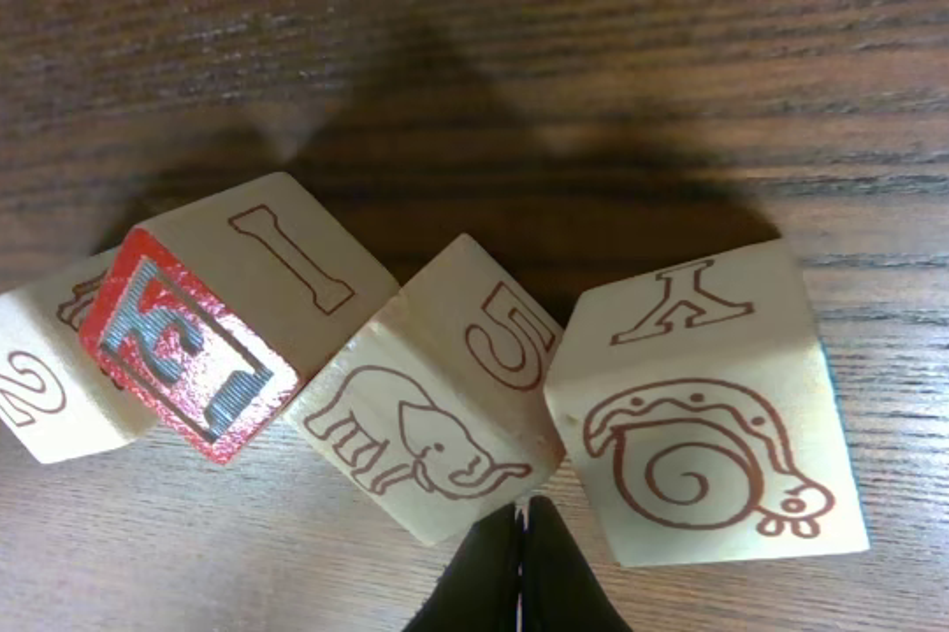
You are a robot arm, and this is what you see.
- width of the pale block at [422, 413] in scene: 4 centimeters
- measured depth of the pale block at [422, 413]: 8 centimeters
